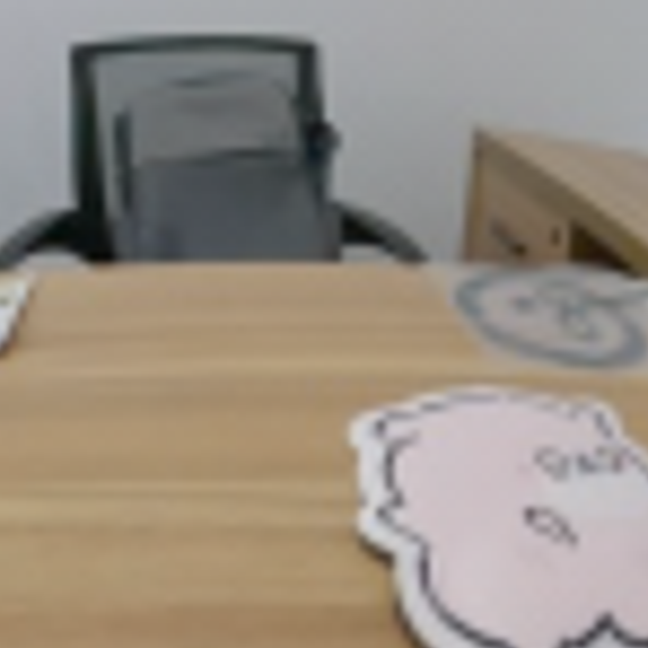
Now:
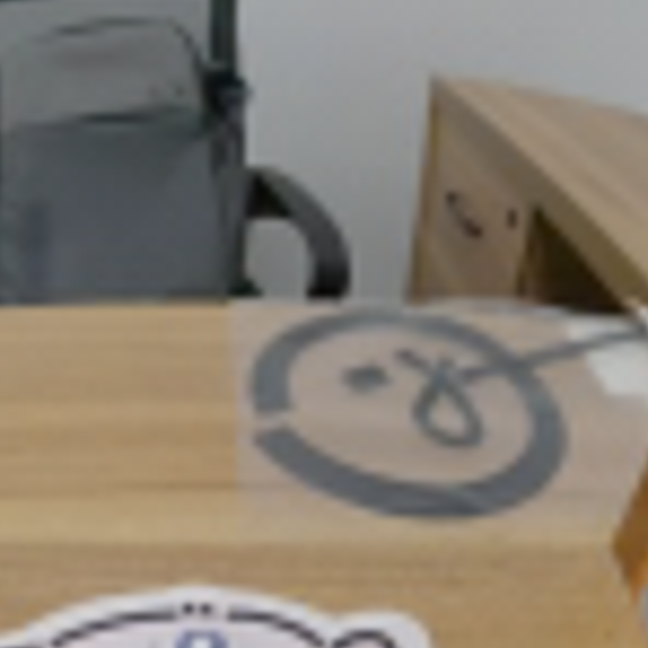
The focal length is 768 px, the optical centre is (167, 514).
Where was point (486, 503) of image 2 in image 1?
[613, 363]
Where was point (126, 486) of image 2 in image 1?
[410, 349]
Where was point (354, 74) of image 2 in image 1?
[397, 128]
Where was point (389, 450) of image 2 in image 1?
[550, 338]
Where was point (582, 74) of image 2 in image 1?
[588, 123]
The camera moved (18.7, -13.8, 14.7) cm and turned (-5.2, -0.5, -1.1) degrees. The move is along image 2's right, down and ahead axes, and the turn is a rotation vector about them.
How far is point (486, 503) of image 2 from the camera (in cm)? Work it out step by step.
Match in image 1: (613, 363)
Lens distortion: too large to triangulate
Estimated depth ≈ 31.2 cm
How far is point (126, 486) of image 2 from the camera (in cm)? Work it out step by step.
Match in image 1: (410, 349)
Lens distortion: too large to triangulate
Estimated depth ≈ 32.7 cm
